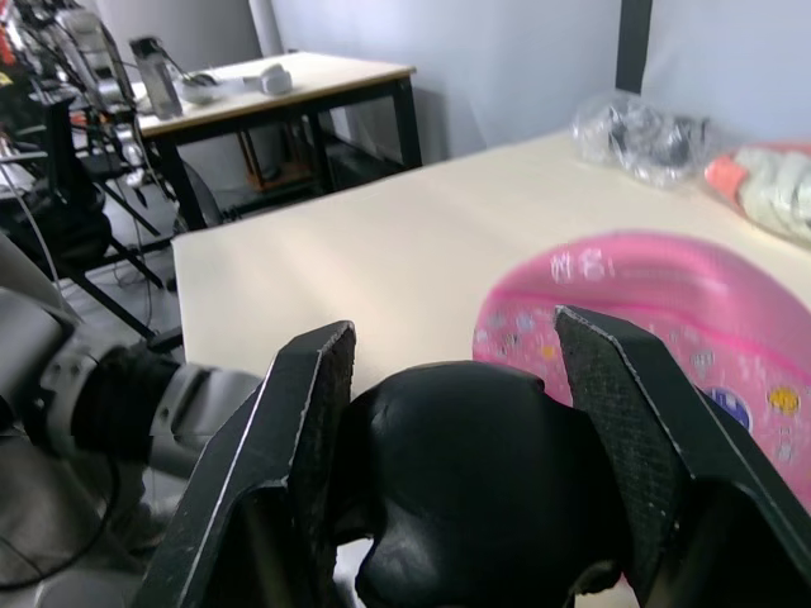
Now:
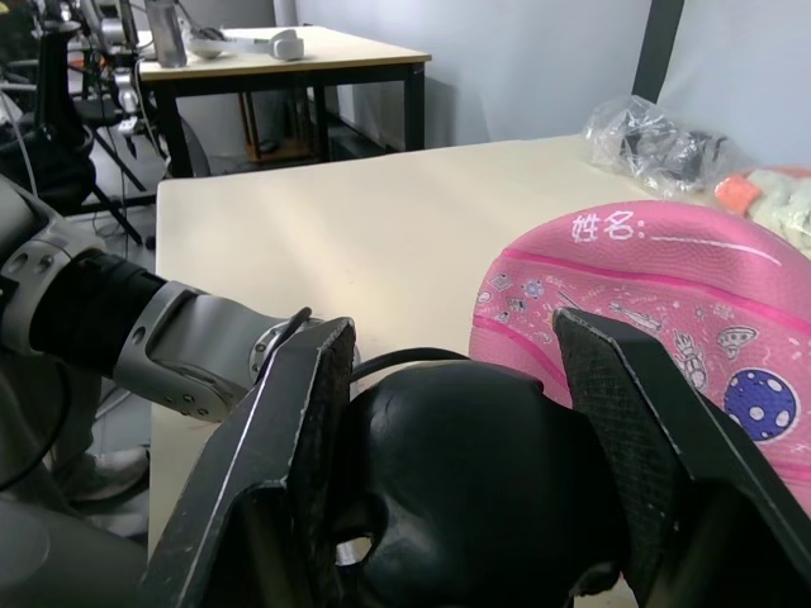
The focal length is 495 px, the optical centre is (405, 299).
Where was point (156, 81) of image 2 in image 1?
[157, 135]
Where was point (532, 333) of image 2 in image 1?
[529, 366]
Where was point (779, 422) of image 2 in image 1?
hidden
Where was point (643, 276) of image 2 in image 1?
[619, 306]
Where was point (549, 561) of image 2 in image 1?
on the gripper
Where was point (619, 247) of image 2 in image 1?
[594, 283]
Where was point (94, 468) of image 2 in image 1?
[149, 515]
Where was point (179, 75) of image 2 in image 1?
[177, 126]
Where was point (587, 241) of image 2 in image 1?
[565, 279]
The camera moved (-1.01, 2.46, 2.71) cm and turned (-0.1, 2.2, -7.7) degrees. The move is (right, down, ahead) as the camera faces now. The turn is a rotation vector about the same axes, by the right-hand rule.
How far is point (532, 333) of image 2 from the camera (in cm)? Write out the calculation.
Match in image 1: (529, 366)
Lens distortion: small
With the camera's turn undone = (529, 366) rotated by (0.1, -2.2, 7.7) degrees = (499, 379)
Shift in y = 379 - 333 = 46 px
Pixels from centre = 379 - 299 = 80 px
Depth = (focal length · move down - pixels from centre · move ahead) / shift = (495 · 2.46 - 80 · 2.71) / 46 = (1217.7 - 216.8) / 46 = 1000.9 / 46 = 21.8 cm
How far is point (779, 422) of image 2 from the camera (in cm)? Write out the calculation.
Match in image 1: hidden, so can't triangulate
Estimated depth ≈ 16.2 cm
